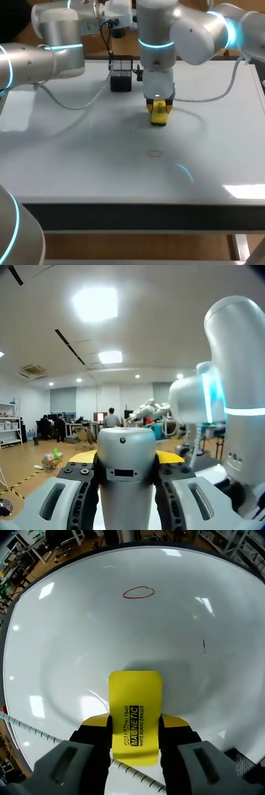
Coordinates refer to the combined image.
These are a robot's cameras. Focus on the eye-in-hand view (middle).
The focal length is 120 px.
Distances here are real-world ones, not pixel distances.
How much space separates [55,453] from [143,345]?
3.109 metres

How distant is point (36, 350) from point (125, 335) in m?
2.166

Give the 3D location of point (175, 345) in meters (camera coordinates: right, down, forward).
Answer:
(1.061, -1.293, 2.554)

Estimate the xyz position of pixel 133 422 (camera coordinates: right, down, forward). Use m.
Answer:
(0.020, 0.347, 1.592)

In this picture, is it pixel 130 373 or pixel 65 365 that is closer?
pixel 65 365

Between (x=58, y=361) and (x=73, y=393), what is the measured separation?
2187 millimetres

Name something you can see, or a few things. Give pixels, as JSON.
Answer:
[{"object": "grey cylindrical probe", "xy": [126, 491]}]

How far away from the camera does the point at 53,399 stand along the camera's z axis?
15.022 ft

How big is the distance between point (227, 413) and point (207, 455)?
82.02 inches

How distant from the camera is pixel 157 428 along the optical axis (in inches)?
54.13

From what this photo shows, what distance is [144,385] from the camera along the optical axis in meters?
4.891

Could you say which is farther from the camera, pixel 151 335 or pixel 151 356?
pixel 151 356

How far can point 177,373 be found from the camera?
14.477 ft

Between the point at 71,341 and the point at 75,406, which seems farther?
the point at 75,406

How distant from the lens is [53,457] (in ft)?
5.517

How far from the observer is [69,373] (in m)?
3.747

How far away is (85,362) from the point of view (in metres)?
3.150

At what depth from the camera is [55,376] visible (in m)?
3.641
